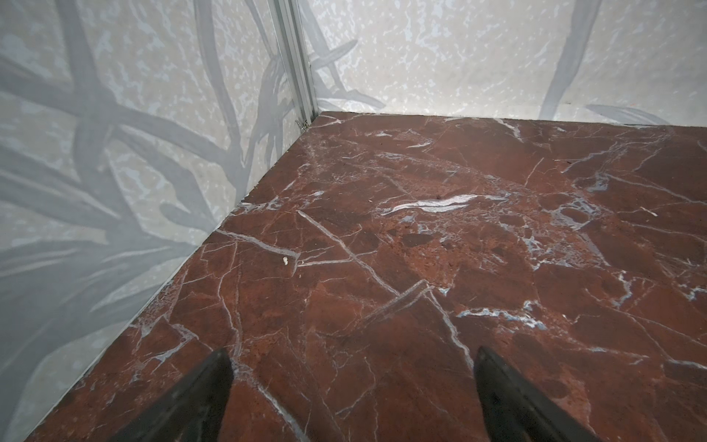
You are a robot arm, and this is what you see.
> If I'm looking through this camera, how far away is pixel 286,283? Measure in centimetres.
21.3 cm
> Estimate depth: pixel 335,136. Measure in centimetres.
37.7 cm
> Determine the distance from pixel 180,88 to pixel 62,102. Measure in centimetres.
10.2 cm
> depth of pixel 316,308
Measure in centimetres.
19.5 cm
